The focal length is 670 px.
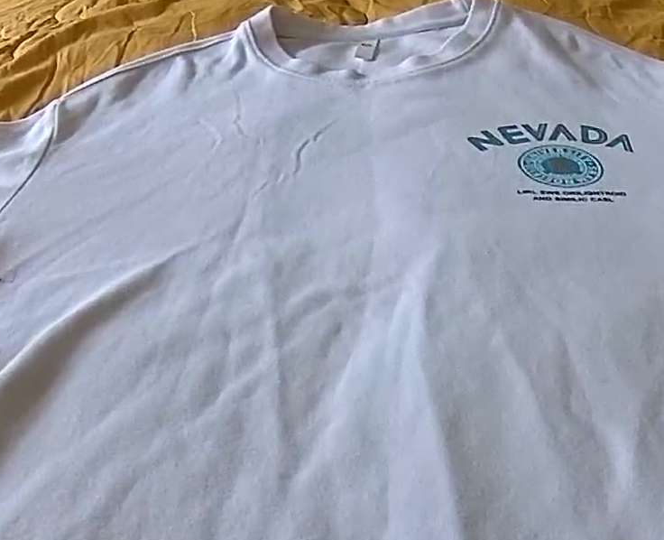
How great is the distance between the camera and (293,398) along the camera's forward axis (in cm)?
24.4

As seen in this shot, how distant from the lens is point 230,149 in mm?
403

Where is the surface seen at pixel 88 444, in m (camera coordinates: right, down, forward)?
(-0.092, 0.060, 0.234)

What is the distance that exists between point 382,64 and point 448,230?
0.678 ft

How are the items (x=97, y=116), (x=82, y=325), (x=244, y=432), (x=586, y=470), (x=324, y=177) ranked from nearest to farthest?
1. (x=586, y=470)
2. (x=244, y=432)
3. (x=82, y=325)
4. (x=324, y=177)
5. (x=97, y=116)

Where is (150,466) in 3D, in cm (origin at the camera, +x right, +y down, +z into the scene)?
(-6.5, 6.5, 22.3)

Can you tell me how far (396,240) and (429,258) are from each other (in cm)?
2.2

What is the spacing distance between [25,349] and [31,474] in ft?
0.222

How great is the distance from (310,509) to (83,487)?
0.083 m

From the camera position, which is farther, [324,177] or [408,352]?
[324,177]

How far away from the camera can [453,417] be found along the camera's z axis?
0.732 ft

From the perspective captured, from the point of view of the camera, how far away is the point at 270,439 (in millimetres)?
228

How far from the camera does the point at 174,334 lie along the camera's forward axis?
27.9 cm

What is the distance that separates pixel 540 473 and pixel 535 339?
0.211 ft

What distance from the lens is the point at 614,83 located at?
17.34 inches

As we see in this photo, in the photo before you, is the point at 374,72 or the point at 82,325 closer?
the point at 82,325

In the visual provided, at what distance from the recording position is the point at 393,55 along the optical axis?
486 mm

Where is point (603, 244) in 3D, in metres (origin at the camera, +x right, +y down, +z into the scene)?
(0.124, -0.015, 0.297)

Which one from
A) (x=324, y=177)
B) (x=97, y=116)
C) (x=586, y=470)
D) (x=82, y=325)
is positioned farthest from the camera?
(x=97, y=116)

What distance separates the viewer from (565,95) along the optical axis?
1.393 ft

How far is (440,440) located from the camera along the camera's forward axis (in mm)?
216

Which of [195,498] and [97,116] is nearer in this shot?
[195,498]

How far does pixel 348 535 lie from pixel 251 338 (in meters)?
0.103
